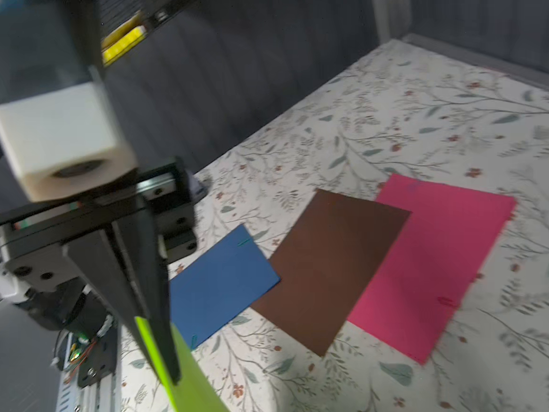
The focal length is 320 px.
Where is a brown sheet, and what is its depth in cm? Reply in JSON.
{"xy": [325, 261], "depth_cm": 42.9}
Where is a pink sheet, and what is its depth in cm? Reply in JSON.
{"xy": [411, 298], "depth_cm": 34.9}
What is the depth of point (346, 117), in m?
0.586
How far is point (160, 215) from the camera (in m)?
0.187
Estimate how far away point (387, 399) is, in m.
0.307
